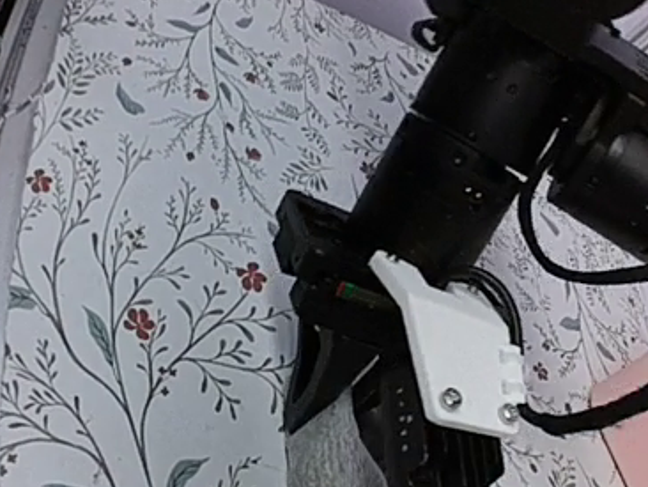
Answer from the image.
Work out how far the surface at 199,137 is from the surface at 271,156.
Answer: Straight line: 5cm.
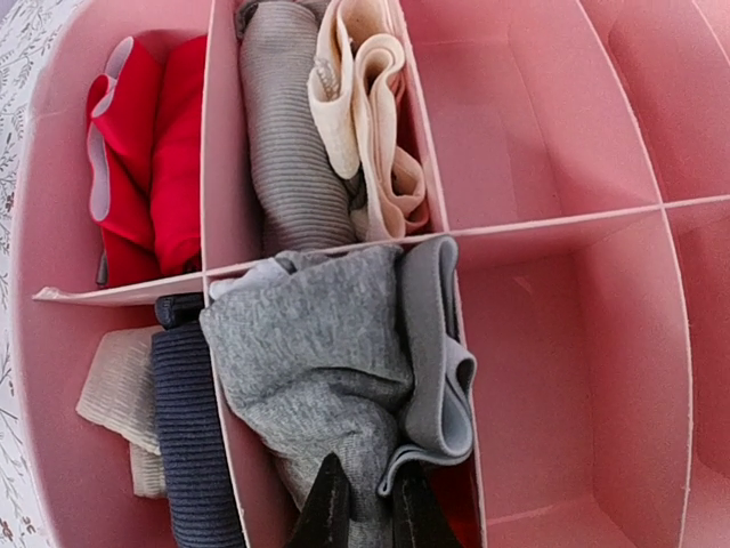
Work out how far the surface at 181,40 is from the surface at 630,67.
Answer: Straight line: 20cm.
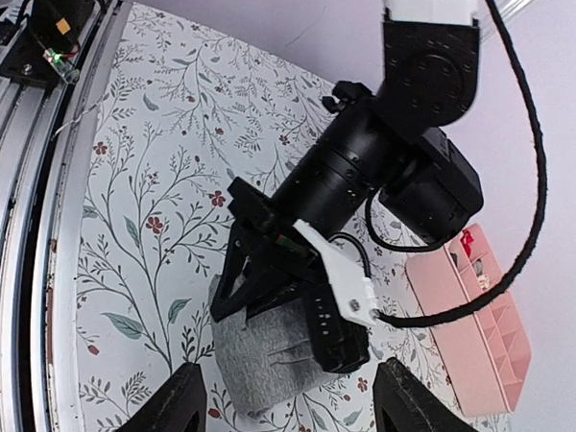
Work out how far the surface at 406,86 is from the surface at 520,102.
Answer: Straight line: 62cm.
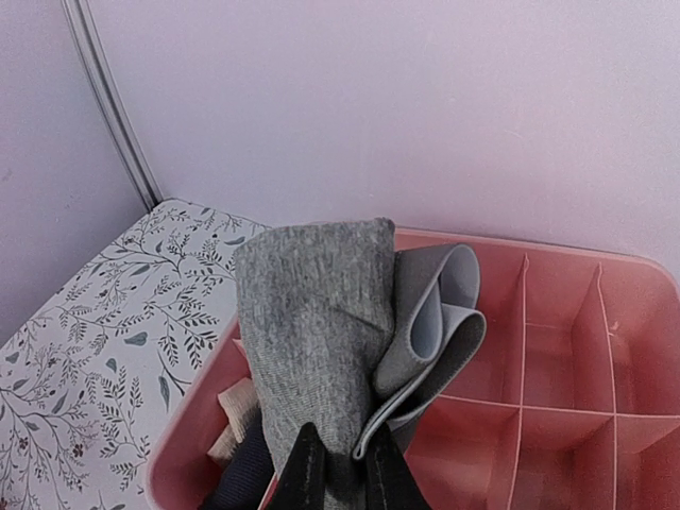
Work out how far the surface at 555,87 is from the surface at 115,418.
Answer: Straight line: 43cm.
